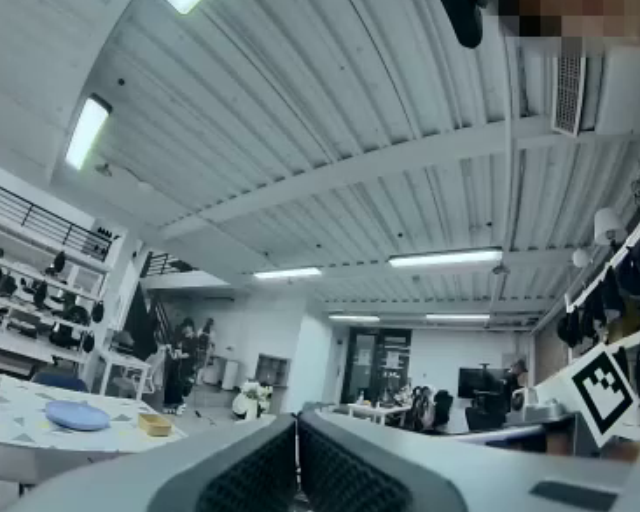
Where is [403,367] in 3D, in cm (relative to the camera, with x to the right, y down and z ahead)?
(186.7, 242.9, 543.3)

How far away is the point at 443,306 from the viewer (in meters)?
4.979

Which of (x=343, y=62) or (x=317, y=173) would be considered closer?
(x=343, y=62)

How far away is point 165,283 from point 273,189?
15.626 ft

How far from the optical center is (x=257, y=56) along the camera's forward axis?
4.801 ft

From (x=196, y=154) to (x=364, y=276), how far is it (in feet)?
9.639

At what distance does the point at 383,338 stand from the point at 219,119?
5.306 m

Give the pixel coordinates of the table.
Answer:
(16,406)

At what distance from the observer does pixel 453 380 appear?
5.273 m

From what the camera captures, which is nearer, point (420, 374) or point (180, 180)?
point (180, 180)

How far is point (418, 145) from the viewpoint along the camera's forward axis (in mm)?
1912

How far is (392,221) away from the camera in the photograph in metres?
2.947

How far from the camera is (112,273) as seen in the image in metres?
3.202

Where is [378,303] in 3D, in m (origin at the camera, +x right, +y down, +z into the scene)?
(1.267, 1.004, 5.587)

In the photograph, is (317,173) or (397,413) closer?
(317,173)

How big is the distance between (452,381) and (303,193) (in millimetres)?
5379

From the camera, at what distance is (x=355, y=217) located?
3002mm

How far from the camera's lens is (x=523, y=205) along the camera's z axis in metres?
2.300
